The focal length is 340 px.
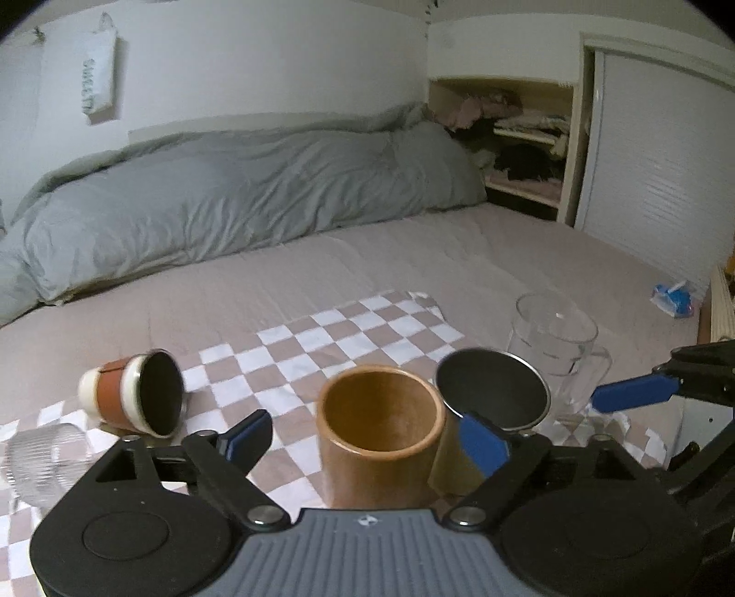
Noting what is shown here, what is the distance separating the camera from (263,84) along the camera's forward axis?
40.35 inches

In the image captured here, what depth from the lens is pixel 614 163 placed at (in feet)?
3.054

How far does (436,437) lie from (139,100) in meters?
1.354

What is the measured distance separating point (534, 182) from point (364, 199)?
811 mm

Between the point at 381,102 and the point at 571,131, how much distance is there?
2.820ft

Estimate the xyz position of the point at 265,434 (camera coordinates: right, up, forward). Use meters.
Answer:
(-0.042, -0.042, 0.134)

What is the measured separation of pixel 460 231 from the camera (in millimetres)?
1084

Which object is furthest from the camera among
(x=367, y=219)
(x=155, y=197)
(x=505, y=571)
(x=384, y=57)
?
(x=384, y=57)

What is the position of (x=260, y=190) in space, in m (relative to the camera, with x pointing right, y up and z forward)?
(-0.320, 0.431, 0.937)

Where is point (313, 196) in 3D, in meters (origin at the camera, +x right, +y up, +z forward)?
(-0.170, 0.436, 1.023)

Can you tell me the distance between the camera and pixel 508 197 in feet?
4.630

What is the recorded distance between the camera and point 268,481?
258 millimetres

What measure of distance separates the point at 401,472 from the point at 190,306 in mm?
641

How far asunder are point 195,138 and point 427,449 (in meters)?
1.247

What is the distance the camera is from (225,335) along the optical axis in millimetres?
577

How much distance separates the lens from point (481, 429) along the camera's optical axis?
0.123m

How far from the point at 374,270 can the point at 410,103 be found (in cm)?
114.3

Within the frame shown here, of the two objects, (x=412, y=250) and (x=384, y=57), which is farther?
(x=384, y=57)

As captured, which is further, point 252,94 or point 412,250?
point 252,94

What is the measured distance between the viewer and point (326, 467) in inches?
7.17

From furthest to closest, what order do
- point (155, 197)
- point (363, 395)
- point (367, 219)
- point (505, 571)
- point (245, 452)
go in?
point (367, 219), point (155, 197), point (363, 395), point (245, 452), point (505, 571)

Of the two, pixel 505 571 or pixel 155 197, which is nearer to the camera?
pixel 505 571

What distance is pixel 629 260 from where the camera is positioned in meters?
0.962
